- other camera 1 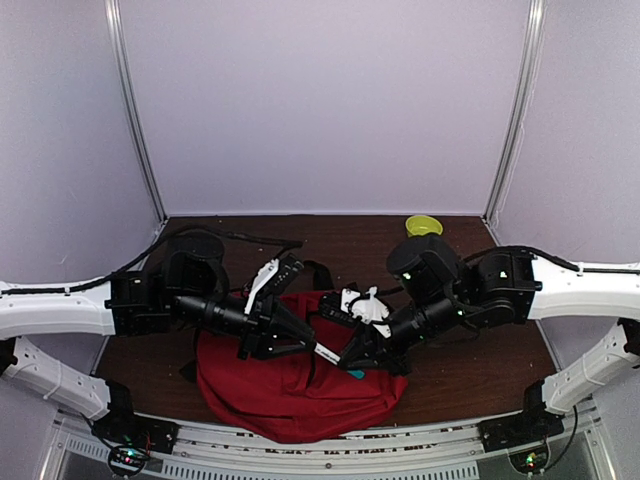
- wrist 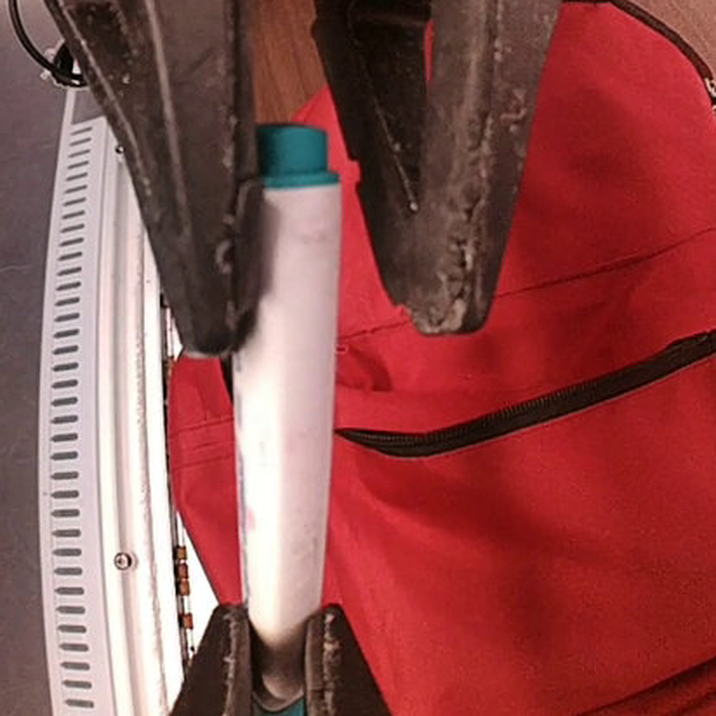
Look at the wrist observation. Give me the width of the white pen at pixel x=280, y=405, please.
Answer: 1.2 cm
